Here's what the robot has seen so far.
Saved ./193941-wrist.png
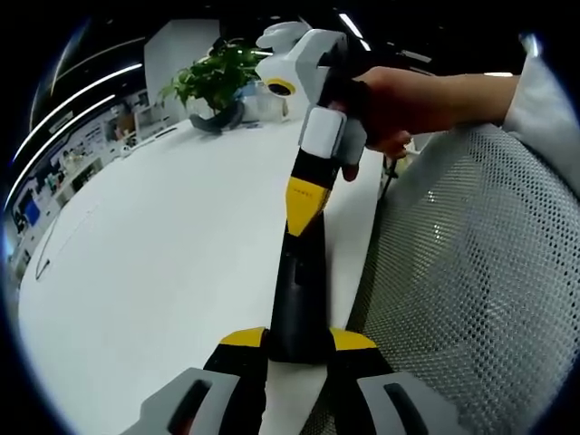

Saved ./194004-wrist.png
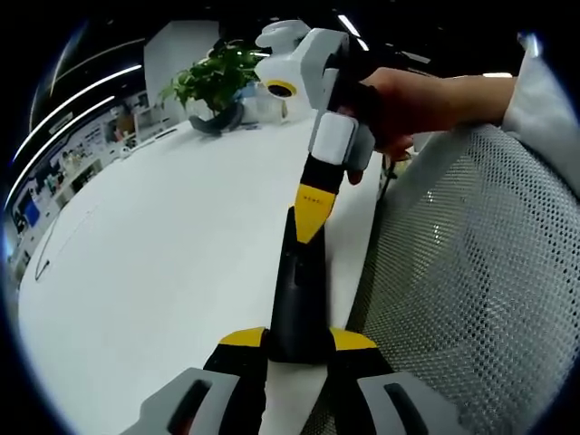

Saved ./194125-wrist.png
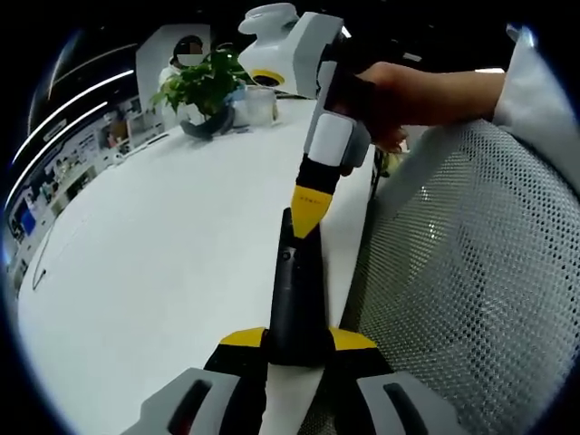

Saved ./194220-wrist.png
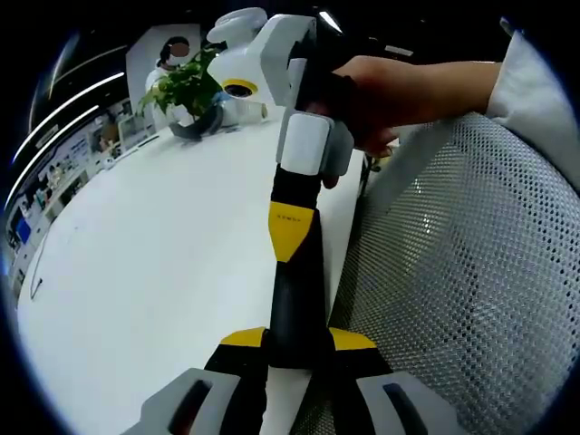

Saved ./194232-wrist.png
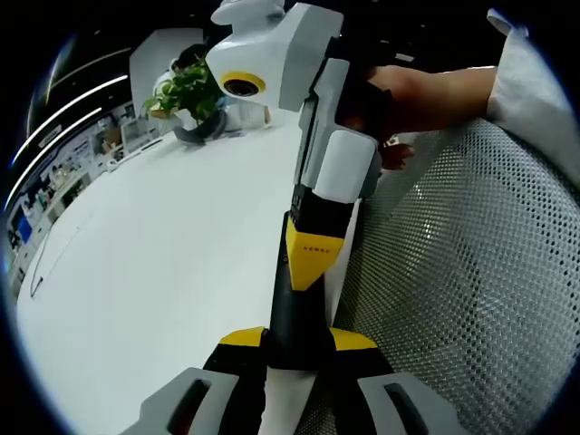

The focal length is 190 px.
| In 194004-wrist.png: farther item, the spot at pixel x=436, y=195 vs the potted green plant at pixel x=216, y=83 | the potted green plant at pixel x=216, y=83 |
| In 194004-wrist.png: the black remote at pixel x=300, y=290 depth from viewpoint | 12.6 centimeters |
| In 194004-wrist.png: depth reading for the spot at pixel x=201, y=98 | 44.7 centimeters |
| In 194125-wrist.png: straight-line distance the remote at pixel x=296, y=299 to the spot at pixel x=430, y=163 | 16.1 centimeters |
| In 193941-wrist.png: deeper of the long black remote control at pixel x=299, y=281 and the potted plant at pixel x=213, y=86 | the potted plant |
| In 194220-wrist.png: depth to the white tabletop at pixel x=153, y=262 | 16.5 centimeters |
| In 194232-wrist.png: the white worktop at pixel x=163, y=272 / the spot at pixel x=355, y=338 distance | 18.6 centimeters |
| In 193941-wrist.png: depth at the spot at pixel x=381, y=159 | 32.2 centimeters |
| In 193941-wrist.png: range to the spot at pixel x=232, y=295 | 14.4 centimeters |
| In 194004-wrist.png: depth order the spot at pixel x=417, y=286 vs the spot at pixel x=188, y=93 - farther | the spot at pixel x=188, y=93 |
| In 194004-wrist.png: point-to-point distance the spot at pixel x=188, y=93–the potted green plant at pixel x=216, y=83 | 10.1 centimeters |
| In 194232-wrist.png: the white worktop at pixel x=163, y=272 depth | 15.9 centimeters |
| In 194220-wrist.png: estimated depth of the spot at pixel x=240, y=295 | 14.4 centimeters |
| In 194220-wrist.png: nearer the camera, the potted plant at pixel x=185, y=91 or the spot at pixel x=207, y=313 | the spot at pixel x=207, y=313 |
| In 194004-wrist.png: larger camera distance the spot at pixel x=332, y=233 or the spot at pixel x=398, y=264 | the spot at pixel x=332, y=233 |
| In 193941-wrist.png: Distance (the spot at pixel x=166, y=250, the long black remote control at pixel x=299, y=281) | 15.7 centimeters |
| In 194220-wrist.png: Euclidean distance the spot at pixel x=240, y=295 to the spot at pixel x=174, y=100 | 64.1 centimeters |
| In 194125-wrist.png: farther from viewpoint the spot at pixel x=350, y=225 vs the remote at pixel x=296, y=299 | the spot at pixel x=350, y=225 |
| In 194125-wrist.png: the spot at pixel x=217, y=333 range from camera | 12.1 centimeters |
